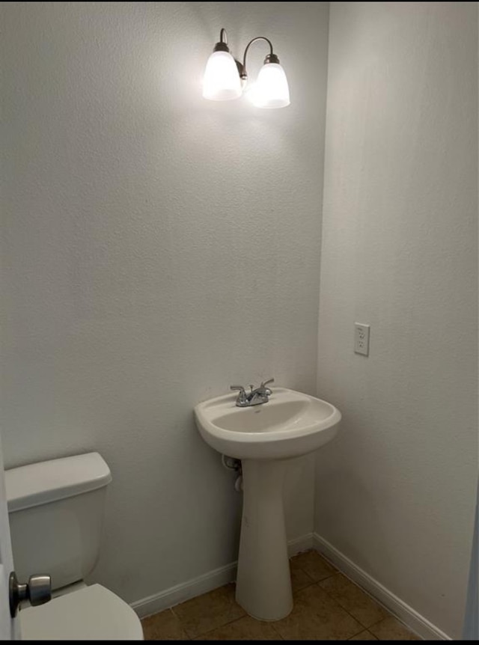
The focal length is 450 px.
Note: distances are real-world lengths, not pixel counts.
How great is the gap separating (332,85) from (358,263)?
2.08ft

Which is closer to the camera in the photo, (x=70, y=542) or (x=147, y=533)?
(x=70, y=542)

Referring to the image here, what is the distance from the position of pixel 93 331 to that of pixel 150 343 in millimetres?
181

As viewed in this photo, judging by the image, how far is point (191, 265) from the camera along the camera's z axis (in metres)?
1.44

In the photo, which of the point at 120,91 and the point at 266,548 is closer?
the point at 120,91

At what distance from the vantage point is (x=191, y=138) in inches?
54.2

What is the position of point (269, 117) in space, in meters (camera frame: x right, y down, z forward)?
(0.10, -0.68, 1.50)

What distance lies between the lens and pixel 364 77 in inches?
56.2

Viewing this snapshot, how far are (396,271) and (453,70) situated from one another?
555mm

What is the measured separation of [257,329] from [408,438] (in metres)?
0.61

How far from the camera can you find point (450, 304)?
4.16 ft

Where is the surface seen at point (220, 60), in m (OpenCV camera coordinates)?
(-0.05, -0.73, 1.25)

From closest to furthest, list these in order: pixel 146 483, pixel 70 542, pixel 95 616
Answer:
pixel 95 616, pixel 70 542, pixel 146 483

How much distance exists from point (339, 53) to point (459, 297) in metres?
0.93

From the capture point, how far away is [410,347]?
140cm

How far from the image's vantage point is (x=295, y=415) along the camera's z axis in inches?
63.4

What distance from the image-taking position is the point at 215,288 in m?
1.50

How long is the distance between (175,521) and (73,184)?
1.13 m

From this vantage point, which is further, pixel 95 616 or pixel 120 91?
pixel 120 91

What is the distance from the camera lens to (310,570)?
174 cm

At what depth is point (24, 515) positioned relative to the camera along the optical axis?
1.13m

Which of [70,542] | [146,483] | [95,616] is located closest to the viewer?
[95,616]

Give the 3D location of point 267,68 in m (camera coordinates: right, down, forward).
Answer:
(0.08, -0.75, 1.33)
